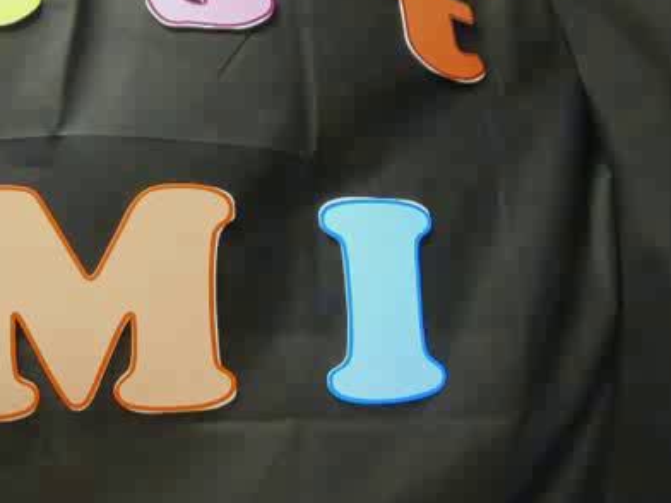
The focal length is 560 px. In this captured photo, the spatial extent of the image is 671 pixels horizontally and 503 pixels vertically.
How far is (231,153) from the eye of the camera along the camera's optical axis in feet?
2.21

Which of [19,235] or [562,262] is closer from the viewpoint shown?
[19,235]

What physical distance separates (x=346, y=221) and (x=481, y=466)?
0.41 metres

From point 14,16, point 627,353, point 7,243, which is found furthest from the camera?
point 627,353

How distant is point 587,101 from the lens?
0.95 meters

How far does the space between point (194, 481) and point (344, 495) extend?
0.623ft

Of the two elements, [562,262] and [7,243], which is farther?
[562,262]

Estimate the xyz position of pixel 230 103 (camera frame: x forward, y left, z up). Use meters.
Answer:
(0.697, 0.126, 0.225)

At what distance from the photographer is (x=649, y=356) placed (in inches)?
29.09

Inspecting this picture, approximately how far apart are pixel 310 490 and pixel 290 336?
21.5 centimetres

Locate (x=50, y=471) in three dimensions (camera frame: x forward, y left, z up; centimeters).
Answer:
(51.3, 31.7, -28.0)

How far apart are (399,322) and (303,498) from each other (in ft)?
0.90

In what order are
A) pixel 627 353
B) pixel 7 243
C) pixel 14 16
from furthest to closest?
pixel 627 353 → pixel 14 16 → pixel 7 243

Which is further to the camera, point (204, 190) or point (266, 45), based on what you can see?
point (266, 45)

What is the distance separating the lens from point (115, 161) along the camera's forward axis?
24.31 inches

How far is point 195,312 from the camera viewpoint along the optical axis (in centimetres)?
60.5

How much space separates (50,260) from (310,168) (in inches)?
13.79

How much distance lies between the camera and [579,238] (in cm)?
83.2

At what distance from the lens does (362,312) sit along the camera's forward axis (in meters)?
0.68

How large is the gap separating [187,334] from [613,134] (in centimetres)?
83.0

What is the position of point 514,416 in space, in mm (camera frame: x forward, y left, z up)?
(712, -262, -241)

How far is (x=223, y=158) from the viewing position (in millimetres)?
669

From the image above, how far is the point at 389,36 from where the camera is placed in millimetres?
837
